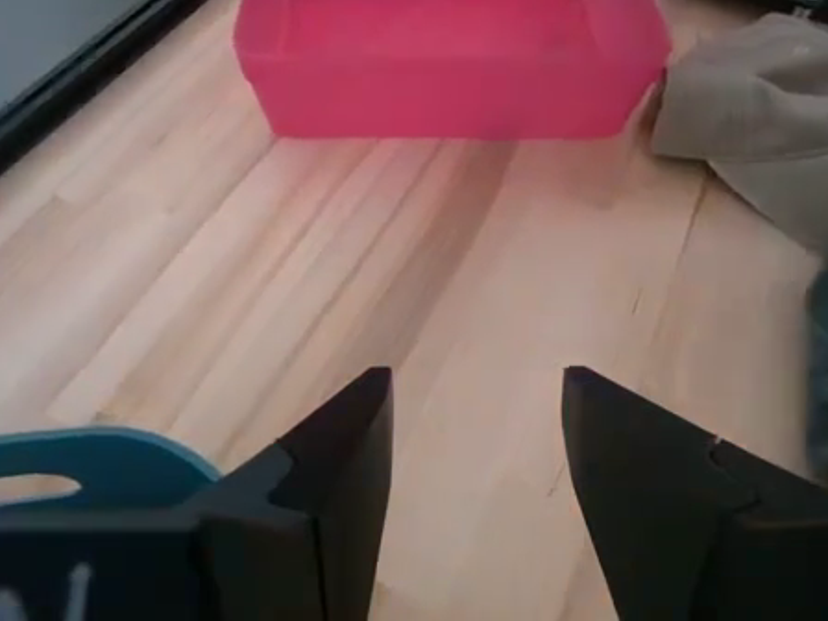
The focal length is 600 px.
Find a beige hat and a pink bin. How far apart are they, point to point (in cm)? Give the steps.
Beige hat: at (784, 106), depth ≈ 36.0 cm
Pink bin: at (509, 39), depth ≈ 46.1 cm
Difference in the image plane ≈ 17.4 cm
Depth difference = 46.1 − 36.0 = 10.1 cm
Total distance = √(difference in the image plane² + depth difference²) = √(17.4² + 10.1²) = 20.1 cm
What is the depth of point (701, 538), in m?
0.062
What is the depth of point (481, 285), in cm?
33.8
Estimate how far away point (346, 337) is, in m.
0.318
